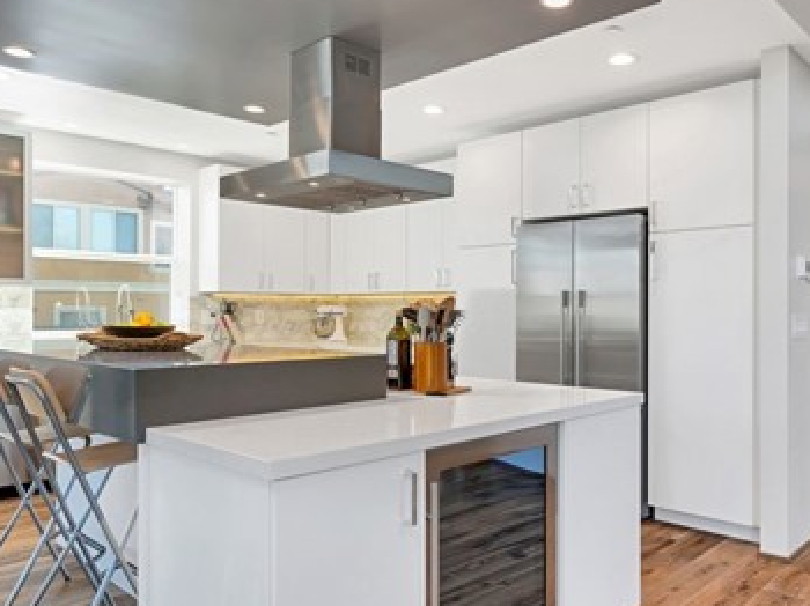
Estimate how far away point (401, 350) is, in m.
2.678
